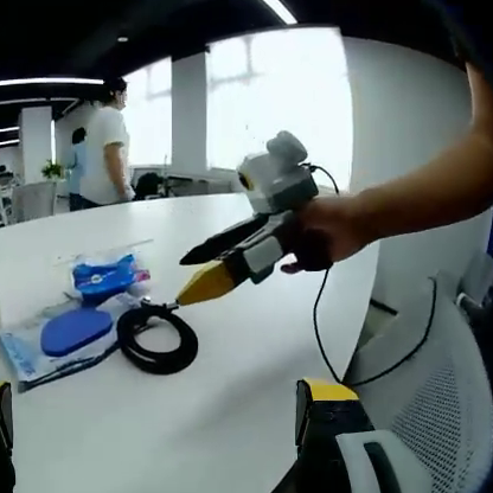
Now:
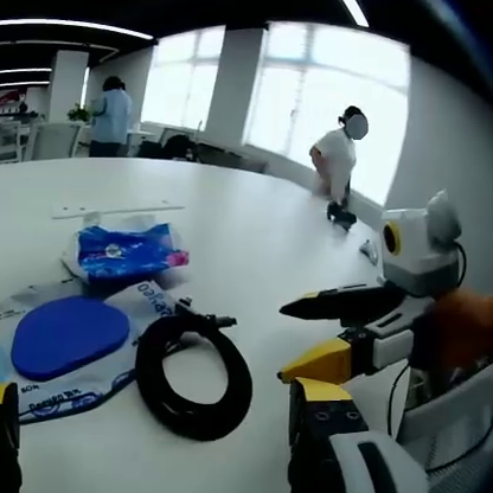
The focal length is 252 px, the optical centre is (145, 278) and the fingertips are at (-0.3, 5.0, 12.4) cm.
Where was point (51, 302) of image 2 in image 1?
[62, 314]
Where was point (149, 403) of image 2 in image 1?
[129, 356]
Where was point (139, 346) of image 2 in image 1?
[117, 328]
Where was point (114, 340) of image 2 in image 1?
[103, 328]
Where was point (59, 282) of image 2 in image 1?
[64, 303]
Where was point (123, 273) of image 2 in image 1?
[105, 289]
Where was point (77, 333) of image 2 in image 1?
[80, 327]
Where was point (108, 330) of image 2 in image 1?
[99, 323]
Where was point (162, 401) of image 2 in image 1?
[136, 352]
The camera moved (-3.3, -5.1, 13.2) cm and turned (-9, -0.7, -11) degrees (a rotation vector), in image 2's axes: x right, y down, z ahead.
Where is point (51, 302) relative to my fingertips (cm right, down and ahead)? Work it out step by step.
Match in image 1: (62, 314)
Lens distortion: small
With the camera's turn undone = (62, 314) rotated by (9, 0.7, 11) degrees = (64, 258)
Parallax in y = 258 − 302 = -44 px
Pixels from centre = 258 − 278 = -20 px
Depth = (focal length × move down − pixels from centre × move ahead) / parallax = (252 × (-5.1) − (-20) × 13.2) / (-44) = (-1285.2 − (-264)) / (-44) = -1021.2 / (-44) = 23.2 cm
Right of the camera ≈ -9.2 cm
Down from the camera ≈ 2.3 cm
Offset = (right, down, depth) − fingertips = (-9.2, 2.3, 23.2) − (-0.3, 5.0, 12.4) = (-8.9, -2.7, 10.8) cm
Between the fingers? no
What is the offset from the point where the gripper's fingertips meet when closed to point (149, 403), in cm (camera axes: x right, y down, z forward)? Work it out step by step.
Match in image 1: (129, 356)
Lens distortion: too large to triangulate
Depth ≈ 16.9 cm
Right of the camera ≈ 0.3 cm
Down from the camera ≈ 9.2 cm
Offset = (right, down, depth) − fingertips = (0.3, 9.2, 16.9) − (-0.3, 5.0, 12.4) = (0.6, 4.2, 4.5) cm
Between the fingers? no
